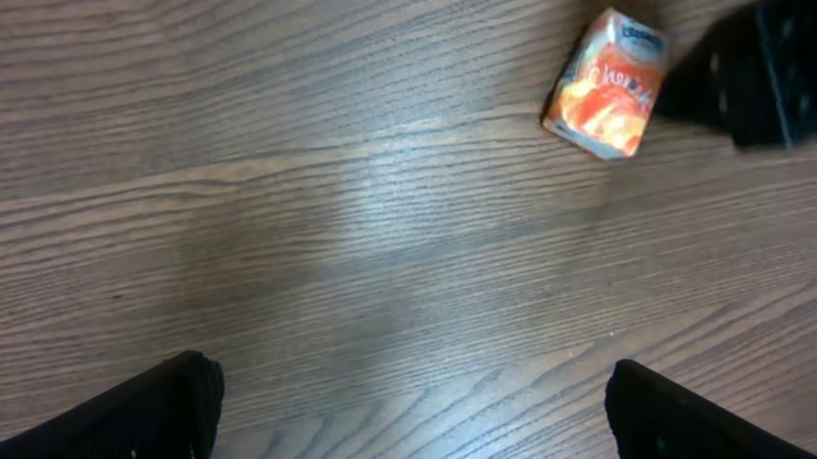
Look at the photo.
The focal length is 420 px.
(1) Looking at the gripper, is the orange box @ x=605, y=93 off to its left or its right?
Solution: right
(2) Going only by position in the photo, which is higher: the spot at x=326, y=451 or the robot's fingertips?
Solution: The robot's fingertips
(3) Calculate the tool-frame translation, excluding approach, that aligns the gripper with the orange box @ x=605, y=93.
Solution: Right: 114 millimetres, up: 38 millimetres
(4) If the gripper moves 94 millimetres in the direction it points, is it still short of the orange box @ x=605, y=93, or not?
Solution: Yep
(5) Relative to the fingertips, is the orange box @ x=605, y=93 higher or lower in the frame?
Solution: Higher
